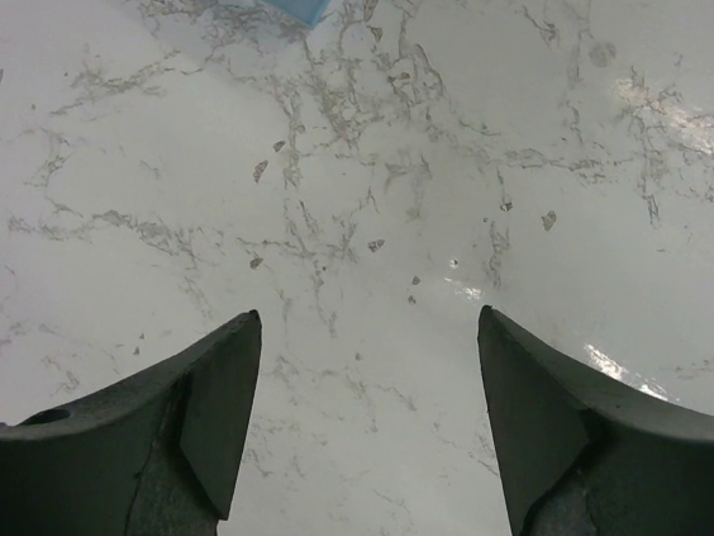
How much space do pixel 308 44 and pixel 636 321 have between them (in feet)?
0.837

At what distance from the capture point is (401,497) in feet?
1.102

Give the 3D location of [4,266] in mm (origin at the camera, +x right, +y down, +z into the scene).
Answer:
(-286, -1, 408)

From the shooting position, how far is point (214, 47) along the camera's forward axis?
0.325 meters

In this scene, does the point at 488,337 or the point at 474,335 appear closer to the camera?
the point at 488,337

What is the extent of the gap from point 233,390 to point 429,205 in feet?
0.670

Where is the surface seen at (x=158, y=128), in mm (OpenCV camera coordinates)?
(-138, -97, 346)

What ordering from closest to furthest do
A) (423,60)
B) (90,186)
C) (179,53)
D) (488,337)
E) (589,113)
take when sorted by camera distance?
(488,337) < (589,113) < (423,60) < (179,53) < (90,186)

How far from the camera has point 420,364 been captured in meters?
0.317

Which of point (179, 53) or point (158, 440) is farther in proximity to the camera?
point (179, 53)

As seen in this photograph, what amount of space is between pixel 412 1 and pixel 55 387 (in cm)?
39.7

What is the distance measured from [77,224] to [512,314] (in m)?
0.321

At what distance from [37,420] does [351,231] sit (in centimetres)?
25.0

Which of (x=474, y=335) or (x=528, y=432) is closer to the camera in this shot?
(x=528, y=432)

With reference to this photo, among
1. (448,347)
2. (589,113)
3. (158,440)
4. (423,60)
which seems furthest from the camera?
(448,347)

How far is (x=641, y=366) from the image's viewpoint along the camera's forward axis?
27.9 centimetres

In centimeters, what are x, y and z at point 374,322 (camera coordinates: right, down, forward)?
(1.1, 3.5, 32.2)

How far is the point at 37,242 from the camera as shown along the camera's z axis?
1.292 ft

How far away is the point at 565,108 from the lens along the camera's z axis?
0.884ft

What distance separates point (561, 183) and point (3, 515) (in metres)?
0.280

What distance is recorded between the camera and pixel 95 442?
64 mm

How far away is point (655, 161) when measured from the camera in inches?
10.26

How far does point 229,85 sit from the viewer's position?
32.6 centimetres
